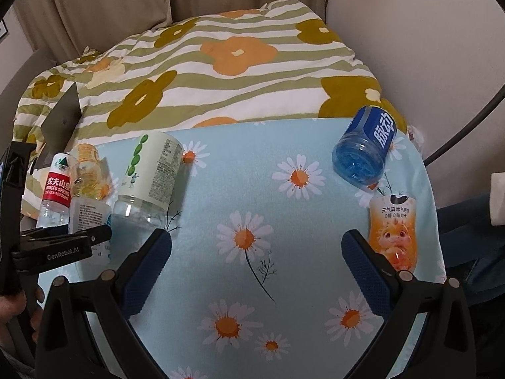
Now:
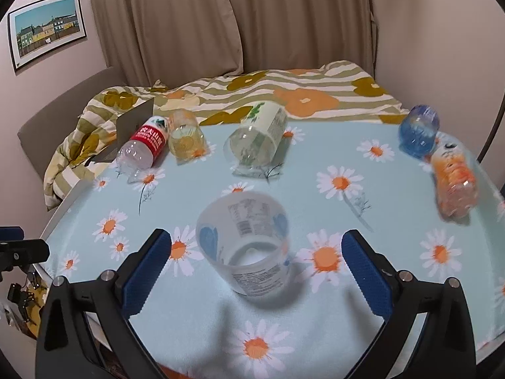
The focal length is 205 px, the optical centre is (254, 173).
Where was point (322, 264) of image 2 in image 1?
[223, 331]
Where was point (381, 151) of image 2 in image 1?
[307, 177]
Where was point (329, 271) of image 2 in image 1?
[230, 336]
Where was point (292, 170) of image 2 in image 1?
[190, 221]
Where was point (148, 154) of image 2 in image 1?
[61, 208]
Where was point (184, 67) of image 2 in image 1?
[110, 28]
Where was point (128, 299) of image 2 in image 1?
on the gripper
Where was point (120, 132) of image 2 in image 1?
[48, 137]
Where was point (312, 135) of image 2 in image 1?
[218, 154]
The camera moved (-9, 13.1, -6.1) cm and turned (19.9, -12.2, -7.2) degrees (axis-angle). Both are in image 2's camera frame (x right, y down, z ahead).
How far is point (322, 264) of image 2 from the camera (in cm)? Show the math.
Same point in image 1: (223, 331)
Lens distortion: too large to triangulate
Depth ≈ 16.8 cm
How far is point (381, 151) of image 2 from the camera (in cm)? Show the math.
Same point in image 1: (307, 177)
Lens distortion: too large to triangulate
Depth ≈ 27.1 cm
